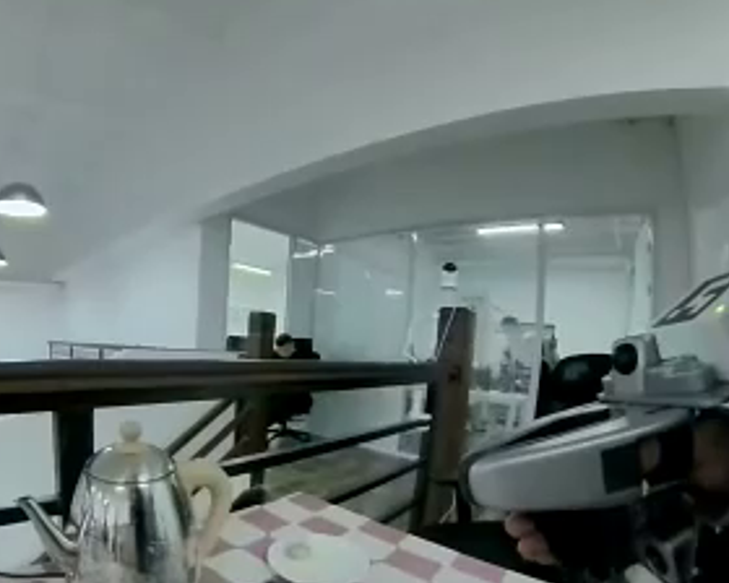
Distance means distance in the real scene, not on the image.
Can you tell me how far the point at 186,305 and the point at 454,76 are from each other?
9.110ft

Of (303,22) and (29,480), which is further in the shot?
(303,22)

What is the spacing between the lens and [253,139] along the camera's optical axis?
2.694 m

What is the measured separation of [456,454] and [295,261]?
341.1 centimetres

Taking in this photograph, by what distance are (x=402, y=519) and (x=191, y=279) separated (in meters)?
2.750

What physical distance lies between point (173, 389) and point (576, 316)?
12.793ft

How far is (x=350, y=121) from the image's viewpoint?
2291mm

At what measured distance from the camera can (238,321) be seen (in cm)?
434.8

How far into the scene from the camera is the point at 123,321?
3989 mm

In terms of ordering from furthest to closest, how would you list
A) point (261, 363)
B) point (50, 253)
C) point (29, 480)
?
point (50, 253) → point (29, 480) → point (261, 363)

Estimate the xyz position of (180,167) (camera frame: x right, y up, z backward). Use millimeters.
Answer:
(-1487, 1114, -3124)

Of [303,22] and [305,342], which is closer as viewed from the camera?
[303,22]

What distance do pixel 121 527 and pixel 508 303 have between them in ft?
13.006

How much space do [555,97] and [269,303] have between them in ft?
12.156

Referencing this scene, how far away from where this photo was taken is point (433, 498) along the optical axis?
1680mm

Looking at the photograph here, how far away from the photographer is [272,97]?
2.613m

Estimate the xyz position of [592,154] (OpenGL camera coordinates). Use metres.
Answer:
(1.382, 0.851, -2.377)

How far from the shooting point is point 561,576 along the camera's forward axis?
37.82 inches

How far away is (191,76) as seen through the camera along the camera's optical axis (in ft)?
10.122

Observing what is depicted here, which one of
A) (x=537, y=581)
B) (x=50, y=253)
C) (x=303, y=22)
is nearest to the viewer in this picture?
(x=537, y=581)

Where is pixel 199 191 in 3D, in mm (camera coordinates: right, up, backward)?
(-1281, 856, -3017)

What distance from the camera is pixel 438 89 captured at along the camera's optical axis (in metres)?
2.024

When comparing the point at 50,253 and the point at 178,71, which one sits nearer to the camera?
the point at 178,71
